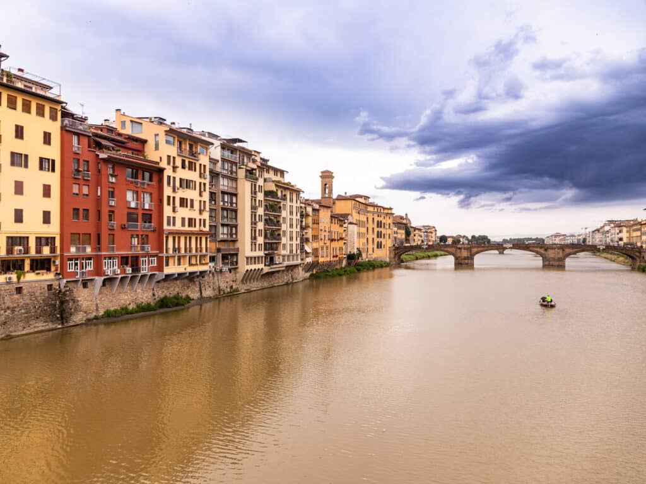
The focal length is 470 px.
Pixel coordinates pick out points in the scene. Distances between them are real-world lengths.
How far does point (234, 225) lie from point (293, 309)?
42.1 ft

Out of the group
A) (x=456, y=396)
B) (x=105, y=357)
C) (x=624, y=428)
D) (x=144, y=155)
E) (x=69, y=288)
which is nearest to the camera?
(x=624, y=428)

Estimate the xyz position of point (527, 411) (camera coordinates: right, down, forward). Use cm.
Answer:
(860, 714, 1975)

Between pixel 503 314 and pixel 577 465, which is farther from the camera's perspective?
pixel 503 314

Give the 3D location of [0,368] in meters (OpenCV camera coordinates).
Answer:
(-16.11, 6.36, 23.45)

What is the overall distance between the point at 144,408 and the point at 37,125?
67.9ft

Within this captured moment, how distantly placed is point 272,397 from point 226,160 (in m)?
33.4

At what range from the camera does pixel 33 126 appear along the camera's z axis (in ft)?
97.1

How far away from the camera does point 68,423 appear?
1808 cm

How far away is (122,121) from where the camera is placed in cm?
4000

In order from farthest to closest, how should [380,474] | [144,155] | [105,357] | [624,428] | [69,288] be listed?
[144,155], [69,288], [105,357], [624,428], [380,474]

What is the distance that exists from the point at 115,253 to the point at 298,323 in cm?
1488

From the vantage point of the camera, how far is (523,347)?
1201 inches

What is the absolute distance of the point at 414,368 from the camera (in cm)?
2556

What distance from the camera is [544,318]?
135 feet

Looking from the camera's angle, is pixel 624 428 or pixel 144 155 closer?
pixel 624 428

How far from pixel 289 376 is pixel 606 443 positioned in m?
13.9

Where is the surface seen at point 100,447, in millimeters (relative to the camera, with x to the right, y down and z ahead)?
(-7754, 7160, 16344)

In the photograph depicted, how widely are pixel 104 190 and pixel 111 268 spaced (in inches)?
227

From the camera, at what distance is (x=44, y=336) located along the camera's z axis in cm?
2933

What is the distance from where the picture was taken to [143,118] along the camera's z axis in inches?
1608

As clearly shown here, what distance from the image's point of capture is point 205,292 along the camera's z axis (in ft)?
154

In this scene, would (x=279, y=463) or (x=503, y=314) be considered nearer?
(x=279, y=463)
